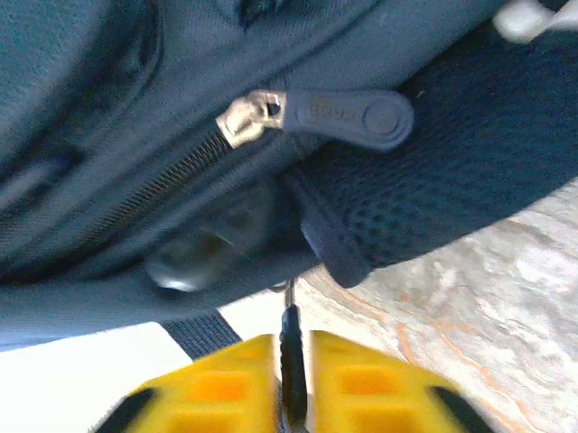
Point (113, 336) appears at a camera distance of 6.9 inches.
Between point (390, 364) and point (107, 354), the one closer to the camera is point (390, 364).
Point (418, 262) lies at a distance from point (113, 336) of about 5.9 inches.
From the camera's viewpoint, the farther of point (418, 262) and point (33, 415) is point (33, 415).
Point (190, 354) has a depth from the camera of 6.5 inches.
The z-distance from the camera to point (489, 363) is 5.5 inches.
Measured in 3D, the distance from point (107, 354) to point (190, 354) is 1.8 inches.
